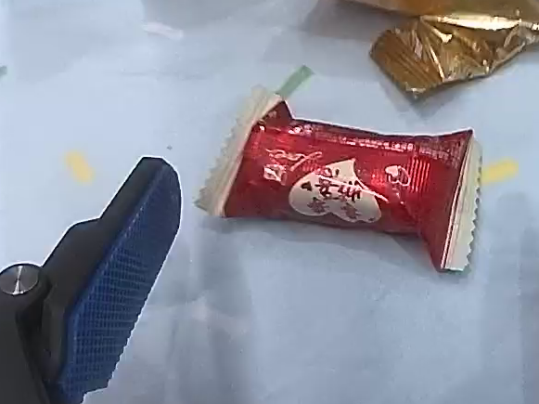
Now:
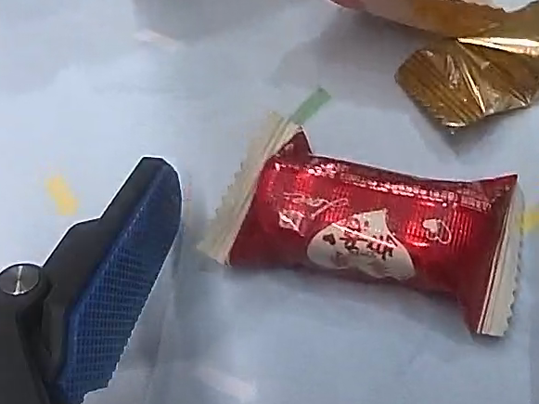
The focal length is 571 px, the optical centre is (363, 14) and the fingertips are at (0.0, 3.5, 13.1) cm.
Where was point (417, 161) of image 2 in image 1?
[384, 120]
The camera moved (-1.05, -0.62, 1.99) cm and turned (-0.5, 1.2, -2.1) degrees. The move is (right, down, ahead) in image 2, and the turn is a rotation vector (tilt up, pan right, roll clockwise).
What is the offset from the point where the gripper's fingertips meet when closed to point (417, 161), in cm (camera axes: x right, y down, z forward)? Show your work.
Match in image 1: (384, 120)
Lens distortion: small
With the camera's turn undone = (384, 120) rotated by (0.5, -1.2, 2.1) degrees = (368, 115)
Parallax in x = 368 - 417 = -49 px
Pixels from centre = 368 - 363 = 5 px
Depth = (focal length * move right - pixels from centre * move ahead) / parallax = (571 * (-1.05) - 5 * 1.99) / (-49) = (-599.55 - 9.95) / (-49) = -609.5 / (-49) = 12.4 cm
Right of the camera = (x - centre x) * depth / focal length = (417 - 363) * 12.4 / 571 = 1.2 cm
Down from the camera = (y - centre y) * depth / focal length = (161 - 14) * 12.4 / 571 = 3.2 cm
Offset = (right, down, depth) - fingertips = (1.2, 3.2, 12.4) - (0.0, 3.5, 13.1) = (1.2, -0.3, -0.7) cm
Would the fingertips close on that exact spot? yes
